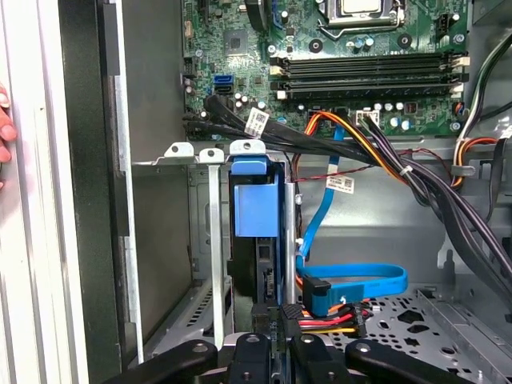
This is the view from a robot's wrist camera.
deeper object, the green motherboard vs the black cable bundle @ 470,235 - the green motherboard
